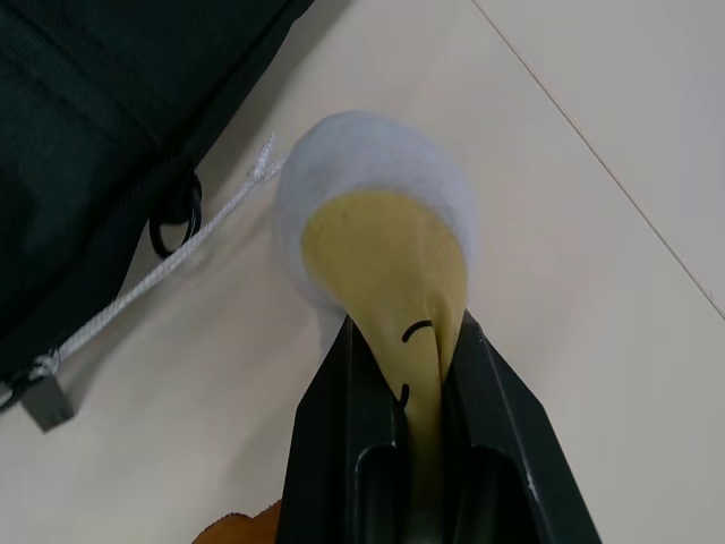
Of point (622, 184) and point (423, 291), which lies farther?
point (622, 184)

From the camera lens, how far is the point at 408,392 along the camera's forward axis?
6.2cm

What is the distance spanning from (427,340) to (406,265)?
0.46 inches

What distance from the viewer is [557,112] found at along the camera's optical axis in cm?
18.2

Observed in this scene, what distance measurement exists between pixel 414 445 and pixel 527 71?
6.58 inches

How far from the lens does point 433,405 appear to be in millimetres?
62

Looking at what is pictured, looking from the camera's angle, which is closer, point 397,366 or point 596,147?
point 397,366

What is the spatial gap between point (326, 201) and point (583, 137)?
149mm

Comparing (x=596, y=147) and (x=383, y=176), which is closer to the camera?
(x=383, y=176)

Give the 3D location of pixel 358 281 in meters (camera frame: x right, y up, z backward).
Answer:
(-0.001, -0.002, -0.069)

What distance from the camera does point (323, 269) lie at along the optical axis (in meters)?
0.07

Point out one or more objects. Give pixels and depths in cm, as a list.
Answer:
- white-and-yellow soft toy (380, 227): 7.1 cm

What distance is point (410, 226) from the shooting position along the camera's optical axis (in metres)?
0.07

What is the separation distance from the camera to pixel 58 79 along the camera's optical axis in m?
0.10

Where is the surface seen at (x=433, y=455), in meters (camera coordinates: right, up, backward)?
(0.010, -0.026, -0.062)

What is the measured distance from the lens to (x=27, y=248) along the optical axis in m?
0.10

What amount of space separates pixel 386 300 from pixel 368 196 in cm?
1.9

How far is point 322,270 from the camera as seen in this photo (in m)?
0.07
